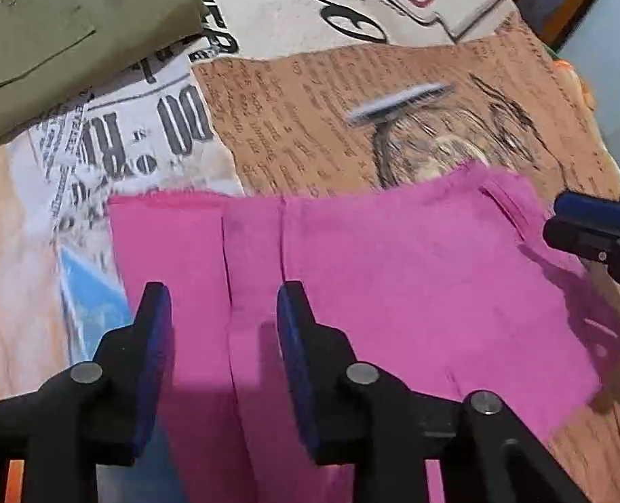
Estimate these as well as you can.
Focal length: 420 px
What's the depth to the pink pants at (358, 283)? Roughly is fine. Approx. 0.19 metres
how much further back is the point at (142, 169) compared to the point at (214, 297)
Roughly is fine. Approx. 0.05 metres
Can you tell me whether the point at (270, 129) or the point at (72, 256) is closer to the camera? The point at (72, 256)
